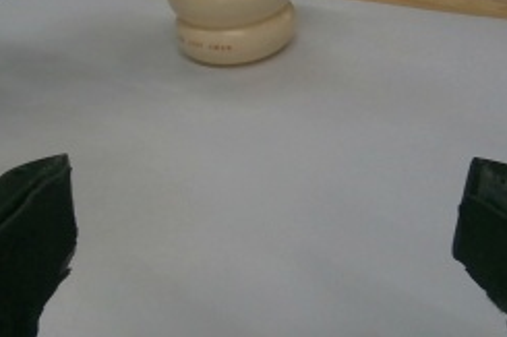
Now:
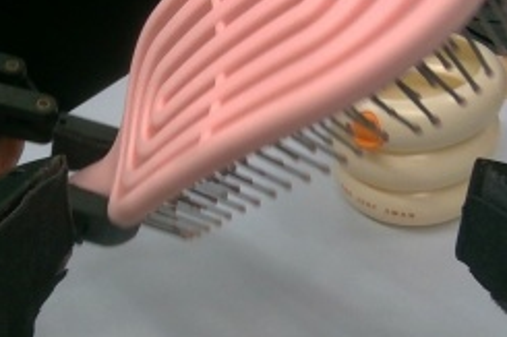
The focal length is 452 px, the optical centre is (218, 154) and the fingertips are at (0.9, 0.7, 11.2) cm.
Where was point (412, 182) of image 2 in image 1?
[228, 17]
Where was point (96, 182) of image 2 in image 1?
out of view
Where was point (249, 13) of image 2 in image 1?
out of view
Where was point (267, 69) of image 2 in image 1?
out of view
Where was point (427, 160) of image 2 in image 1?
out of view
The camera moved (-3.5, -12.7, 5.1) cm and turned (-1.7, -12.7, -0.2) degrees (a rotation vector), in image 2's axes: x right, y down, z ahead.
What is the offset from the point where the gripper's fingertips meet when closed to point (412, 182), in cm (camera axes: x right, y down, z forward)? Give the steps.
Same point in image 1: (228, 17)
Lens distortion: small
With the camera's turn undone = (228, 17) rotated by (1.7, 12.7, 0.2) degrees = (332, -2)
Shift in y = -2 − 182 = -184 px
Pixels from centre = -2 − 154 = -156 px
Depth = (focal length × move down − pixels from centre × move ahead) ÷ shift = (452 × (-12.7) − (-156) × 5.1) ÷ (-184) = (-5740.4 − (-795.6)) ÷ (-184) = -4944.8 ÷ (-184) = 26.9 cm
Right of the camera = (x − centre x) × depth ÷ focal length = (412 − 218) × 26.9 ÷ 452 = 11.5 cm
Down from the camera = (y − centre y) × depth ÷ focal length = (182 − 154) × 26.9 ÷ 452 = 1.7 cm
From the fingertips = (right, down, depth) − fingertips = (11.5, 1.7, 26.9) − (0.9, 0.7, 11.2) = (10.6, 1.0, 15.7) cm
Between the fingers? no
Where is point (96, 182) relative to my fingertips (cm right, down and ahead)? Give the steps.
Same point in image 1: out of view, so can't triangulate
Estimated depth ≈ 15.4 cm
Right of the camera = (x − centre x) × depth ÷ focal length = (96 − 218) × 15.4 ÷ 452 = -4.2 cm
Down from the camera = (y − centre y) × depth ÷ focal length = (182 − 154) × 15.4 ÷ 452 = 1.0 cm
From the fingertips = (right, down, depth) − fingertips = (-4.2, 1.0, 15.4) − (0.9, 0.7, 11.2) = (-5.1, 0.3, 4.2) cm
Between the fingers? no
